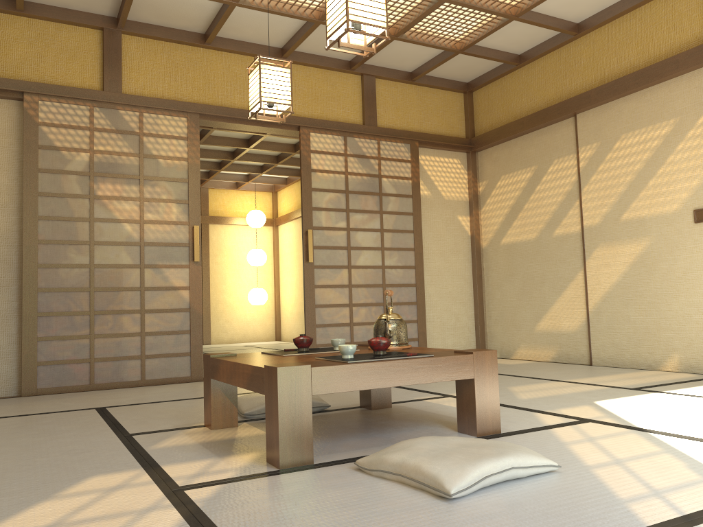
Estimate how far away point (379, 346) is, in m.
2.545
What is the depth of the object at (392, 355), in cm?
247.0
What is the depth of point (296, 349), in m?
3.107
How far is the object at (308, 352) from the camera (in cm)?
301.5
